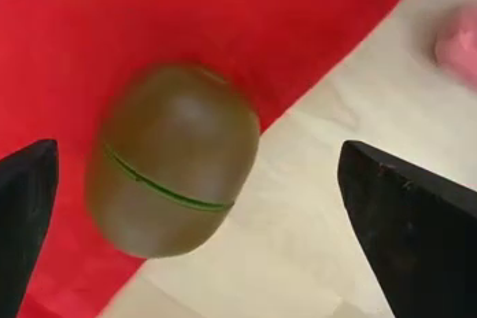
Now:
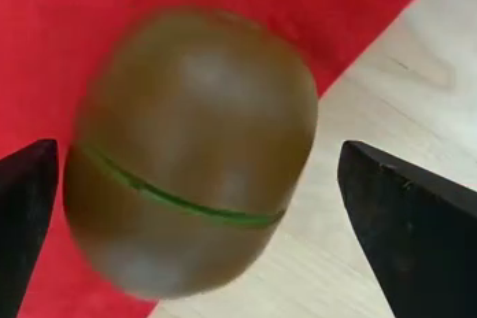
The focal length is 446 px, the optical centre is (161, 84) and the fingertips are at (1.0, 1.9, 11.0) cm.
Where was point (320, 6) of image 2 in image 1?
[269, 67]
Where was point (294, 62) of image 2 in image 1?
[246, 109]
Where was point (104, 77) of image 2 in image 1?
[120, 106]
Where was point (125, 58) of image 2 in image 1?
[136, 95]
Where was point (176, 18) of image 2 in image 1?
[172, 71]
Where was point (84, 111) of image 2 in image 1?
[104, 127]
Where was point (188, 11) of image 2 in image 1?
[180, 67]
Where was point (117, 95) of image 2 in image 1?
[128, 119]
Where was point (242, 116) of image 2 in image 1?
[211, 140]
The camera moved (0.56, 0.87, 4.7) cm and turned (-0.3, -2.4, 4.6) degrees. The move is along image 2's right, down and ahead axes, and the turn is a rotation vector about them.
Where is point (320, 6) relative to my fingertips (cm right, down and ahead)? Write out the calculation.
Same point in image 1: (269, 67)
Lens distortion: small
Without the rotation = (269, 67) rotated by (0.3, 2.4, -4.6) degrees = (287, 55)
Disparity in y = 55 − 6 = 49 px
Pixels from centre = 55 − 84 = -29 px
Depth = (focal length × move down − pixels from centre × move ahead) / disparity = (446 × 0.87 − (-29) × 4.7) / 49 = (388.02 − (-136.3)) / 49 = 524.32 / 49 = 10.7 cm
Right of the camera = (x − centre x) × depth / focal length = (320 − 161) × 10.7 / 446 = 3.8 cm
Down from the camera = (y − centre y) × depth / focal length = (6 − 84) × 10.7 / 446 = -1.9 cm
From the fingertips = (right, down, depth) − fingertips = (3.8, -1.9, 10.7) − (1.0, 1.9, 11.0) = (2.8, -3.8, -0.3) cm
Between the fingers? no
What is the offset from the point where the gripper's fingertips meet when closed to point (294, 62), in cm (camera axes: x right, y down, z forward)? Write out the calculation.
Same point in image 1: (246, 109)
Lens distortion: small
Without the rotation = (246, 109) rotated by (0.3, 2.4, -4.6) degrees = (267, 99)
Disparity in y = 99 − 62 = 37 px
Pixels from centre = 99 − 84 = 15 px
Depth = (focal length × move down − pixels from centre × move ahead) / disparity = (446 × 0.87 − 15 × 4.7) / 37 = (388.02 − 70.5) / 37 = 317.52 / 37 = 8.6 cm
Right of the camera = (x − centre x) × depth / focal length = (294 − 161) × 8.6 / 446 = 2.6 cm
Down from the camera = (y − centre y) × depth / focal length = (62 − 84) × 8.6 / 446 = -0.4 cm
From the fingertips = (right, down, depth) − fingertips = (2.6, -0.4, 8.6) − (1.0, 1.9, 11.0) = (1.6, -2.3, -2.4) cm
Between the fingers? no
